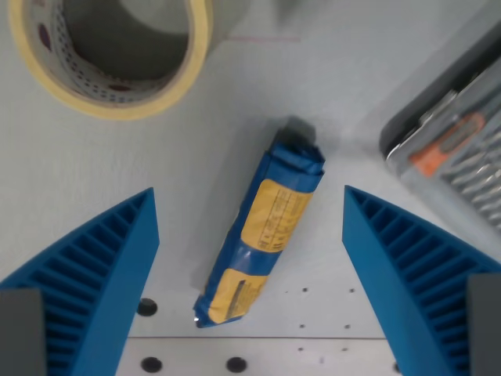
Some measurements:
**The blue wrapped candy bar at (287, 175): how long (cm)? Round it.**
15 cm

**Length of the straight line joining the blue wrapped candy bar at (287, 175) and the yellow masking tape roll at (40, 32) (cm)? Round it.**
15 cm

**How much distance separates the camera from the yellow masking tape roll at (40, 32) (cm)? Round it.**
24 cm

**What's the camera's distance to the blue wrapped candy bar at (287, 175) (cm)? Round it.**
29 cm

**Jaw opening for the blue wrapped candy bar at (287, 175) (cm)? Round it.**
4 cm

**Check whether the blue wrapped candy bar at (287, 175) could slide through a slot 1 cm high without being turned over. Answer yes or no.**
No

